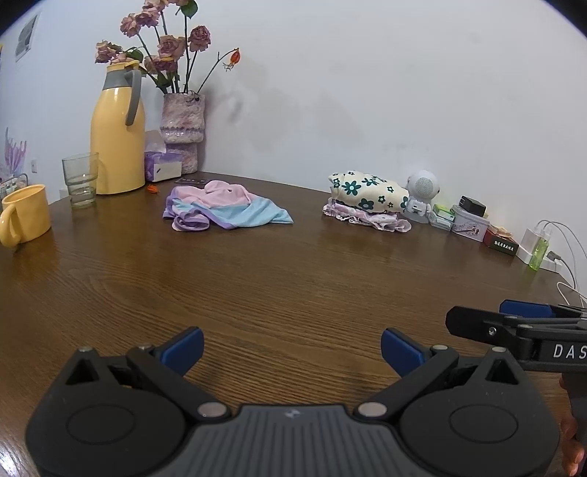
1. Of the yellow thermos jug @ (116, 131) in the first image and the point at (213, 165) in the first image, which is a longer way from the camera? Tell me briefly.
The point at (213, 165) in the first image is further away.
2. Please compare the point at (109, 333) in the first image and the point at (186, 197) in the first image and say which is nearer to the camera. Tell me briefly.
The nearer one is the point at (109, 333) in the first image.
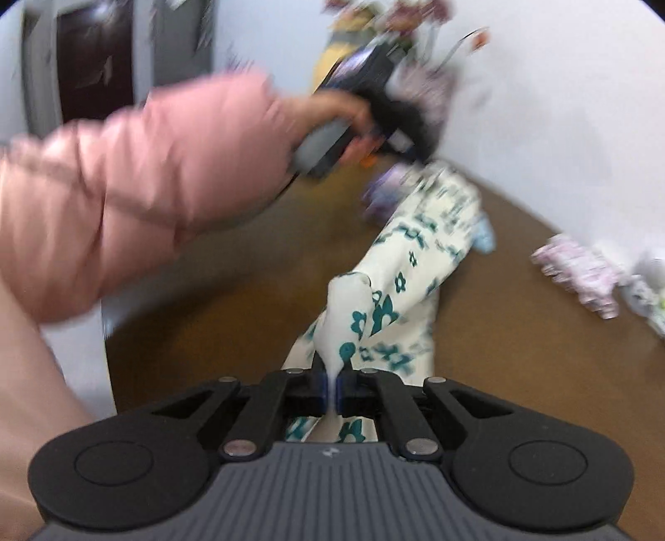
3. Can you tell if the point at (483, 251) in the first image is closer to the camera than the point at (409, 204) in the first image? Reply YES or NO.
YES
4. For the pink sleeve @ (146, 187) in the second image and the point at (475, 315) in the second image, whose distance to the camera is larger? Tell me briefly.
I think the point at (475, 315) in the second image.
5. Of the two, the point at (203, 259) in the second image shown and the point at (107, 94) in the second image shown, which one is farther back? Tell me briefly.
The point at (107, 94) in the second image shown, it's more distant.
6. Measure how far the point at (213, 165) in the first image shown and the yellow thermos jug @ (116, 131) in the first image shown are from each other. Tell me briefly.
They're about 369 mm apart.
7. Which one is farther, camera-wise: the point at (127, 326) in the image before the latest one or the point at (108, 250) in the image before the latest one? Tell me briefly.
The point at (108, 250) in the image before the latest one, it's more distant.
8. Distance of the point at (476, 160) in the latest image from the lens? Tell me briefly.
677 mm from the camera.
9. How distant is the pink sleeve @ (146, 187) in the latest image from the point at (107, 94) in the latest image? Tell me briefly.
3608 mm or so.
